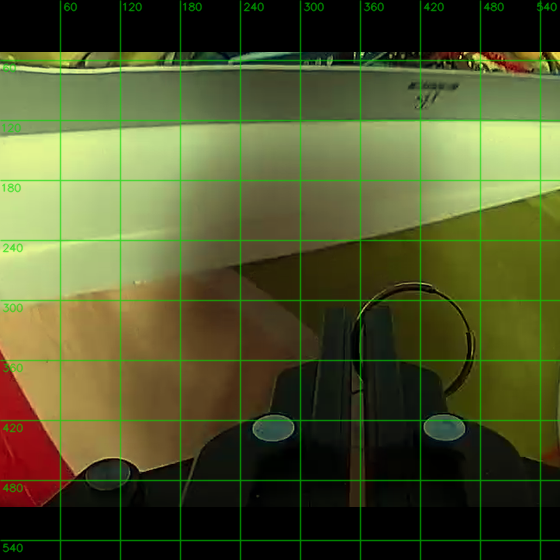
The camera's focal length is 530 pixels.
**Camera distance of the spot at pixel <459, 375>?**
It's roughly 19.1 cm from the lens.

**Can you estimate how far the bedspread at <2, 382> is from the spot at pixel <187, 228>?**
Roughly 8.6 cm.

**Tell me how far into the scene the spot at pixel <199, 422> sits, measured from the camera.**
It's 17.5 cm away.

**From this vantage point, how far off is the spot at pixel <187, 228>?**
Looks like 18.4 cm.

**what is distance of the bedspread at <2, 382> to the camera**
It's roughly 16.2 cm from the lens.

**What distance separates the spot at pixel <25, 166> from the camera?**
It's roughly 18.2 cm from the lens.

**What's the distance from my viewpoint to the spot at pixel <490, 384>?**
About 19.4 cm.

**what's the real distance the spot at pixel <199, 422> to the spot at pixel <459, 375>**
It's about 9.6 cm.

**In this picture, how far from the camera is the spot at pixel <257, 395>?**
I'd say 17.9 cm.

